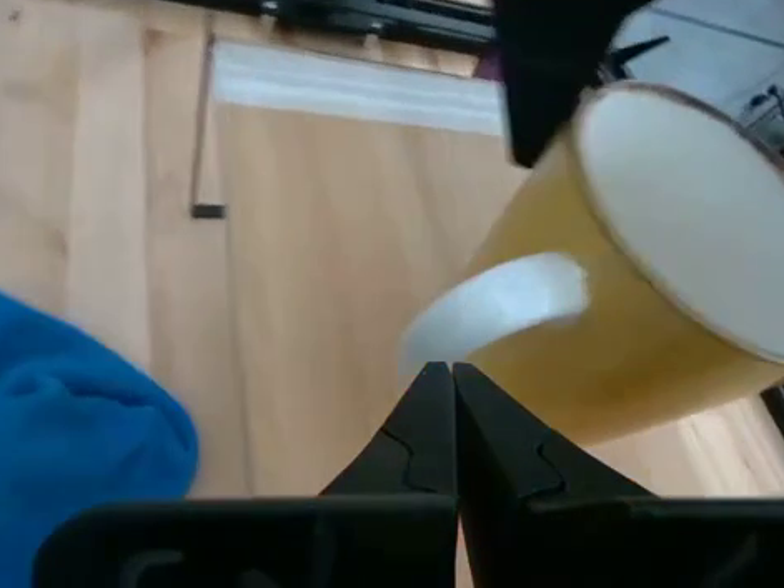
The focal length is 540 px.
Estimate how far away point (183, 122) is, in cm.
43.5
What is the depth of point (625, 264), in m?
0.116
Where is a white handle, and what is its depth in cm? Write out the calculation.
Position in the image: (528, 294)
Endpoints: (475, 277), (498, 338)
Apparent span = sqrt((498 - 475)^2 + (338 - 277)^2) = 65 px
True span ≈ 1.4 cm
Distance = focal length * true span / apparent span = 540 * 1.4 / 65 = 11.6 cm
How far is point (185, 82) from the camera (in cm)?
45.7
